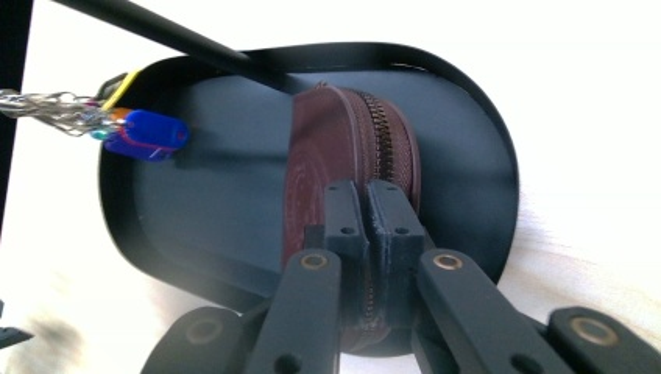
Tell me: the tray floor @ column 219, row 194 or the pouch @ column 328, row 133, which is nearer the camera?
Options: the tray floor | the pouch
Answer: the pouch
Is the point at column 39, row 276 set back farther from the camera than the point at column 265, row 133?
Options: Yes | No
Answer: Yes
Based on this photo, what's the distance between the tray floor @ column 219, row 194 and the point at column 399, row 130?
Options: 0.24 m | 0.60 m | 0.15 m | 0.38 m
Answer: 0.15 m
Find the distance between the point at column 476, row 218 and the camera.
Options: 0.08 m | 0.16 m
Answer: 0.16 m
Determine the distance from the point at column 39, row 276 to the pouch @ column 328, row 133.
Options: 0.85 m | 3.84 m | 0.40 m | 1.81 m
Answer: 0.40 m
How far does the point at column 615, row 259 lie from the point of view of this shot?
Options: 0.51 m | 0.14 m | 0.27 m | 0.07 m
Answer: 0.14 m
